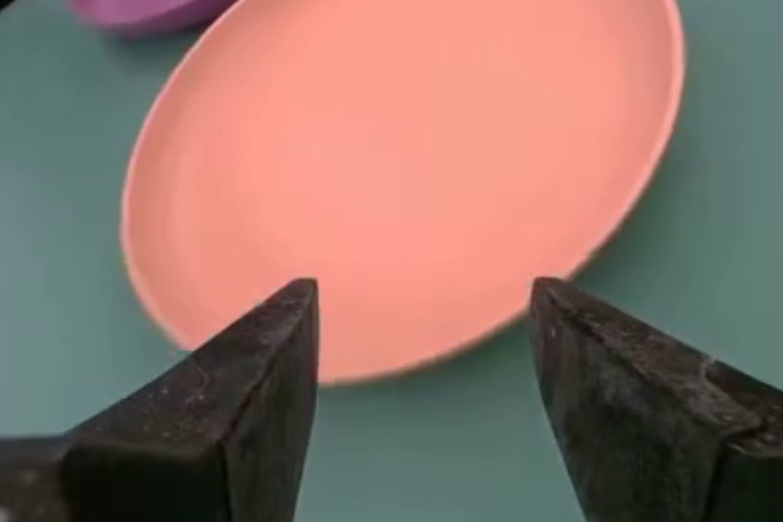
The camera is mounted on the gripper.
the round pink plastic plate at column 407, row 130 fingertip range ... 14 cm
